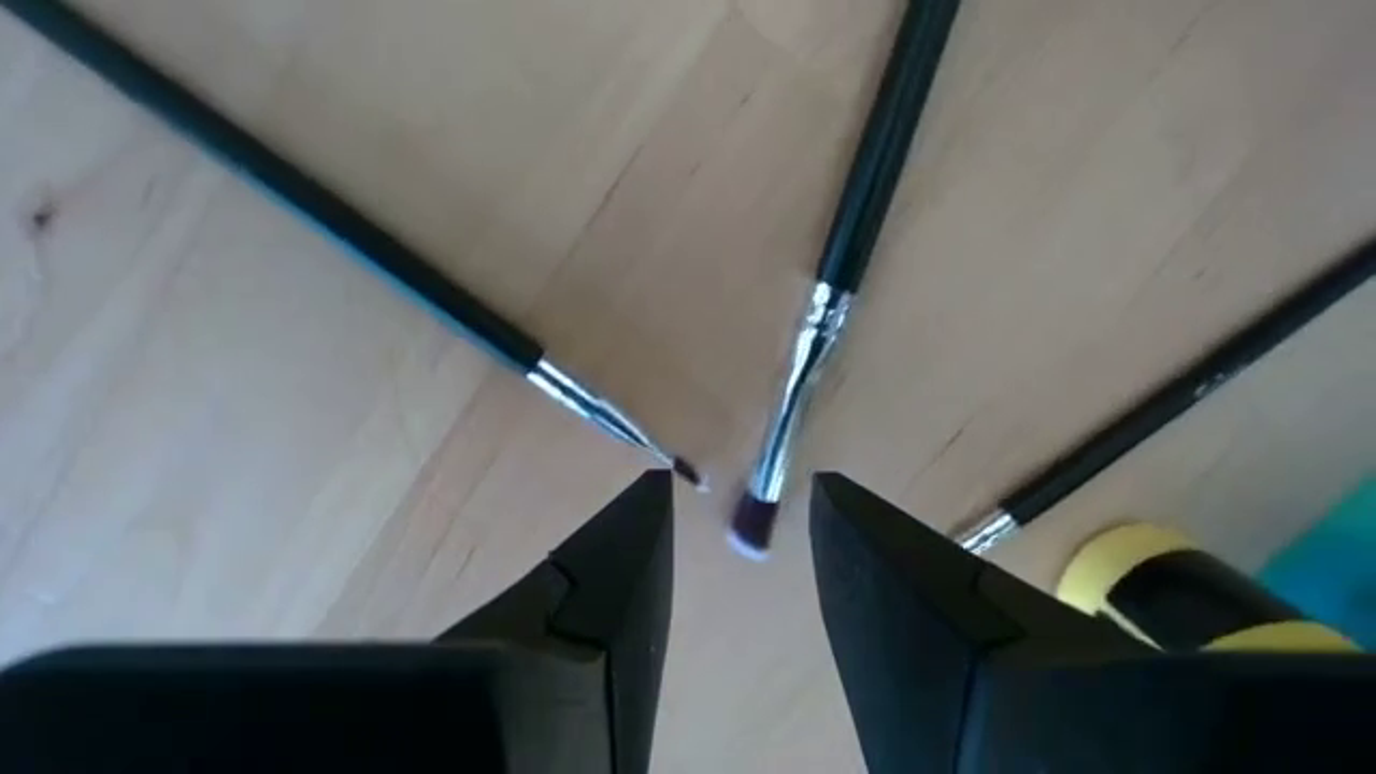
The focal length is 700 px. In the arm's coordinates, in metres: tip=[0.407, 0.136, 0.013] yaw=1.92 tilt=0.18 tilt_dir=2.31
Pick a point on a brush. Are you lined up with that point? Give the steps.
Brush: pixel (919, 33)
Spot straight below the gripper: (720, 445)
Gap right in the image: about 0.030 m
Gap up in the image: about 0.071 m
Image right, in the arm's axes = (cos(yaw), sin(yaw)) = (cos(1.92), sin(1.92)) = (-0.342, 0.940)
Image up, in the arm's axes = (-sin(yaw), cos(yaw)) = (-0.940, -0.342)
Move = gap right * image right + gap up * image up = 0.030 * (-0.342, 0.940) + 0.071 * (-0.940, -0.342) = (-0.077, 0.004) m
Goal = tip + move = (0.407, 0.136) + (-0.077, 0.004) = (0.330, 0.140) m
Length of the move = sqrt((-0.077)^2 + 0.004^2) = 0.077 m
Lined up (within 0.02 m)? 0.077 >= 0.02, so no
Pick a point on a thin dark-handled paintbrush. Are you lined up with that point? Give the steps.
Thin dark-handled paintbrush: pixel (1215, 368)
Spot straight below the gripper: (720, 445)
Gap right in the image: about 0.103 m
Gap up in the image: about 0.011 m
Image right, in the arm's axes = (cos(yaw), sin(yaw)) = (cos(1.92), sin(1.92)) = (-0.342, 0.940)
Image up, in the arm's axes = (-sin(yaw), cos(yaw)) = (-0.940, -0.342)
Move = gap right * image right + gap up * image up = 0.103 * (-0.342, 0.940) + 0.011 * (-0.940, -0.342) = (-0.046, 0.093) m
Goal = tip + move = (0.407, 0.136) + (-0.046, 0.093) = (0.361, 0.229) m
Length of the move = sqrt((-0.046)^2 + 0.093^2) = 0.104 m
Lined up (within 0.02 m)? 0.104 >= 0.02, so no
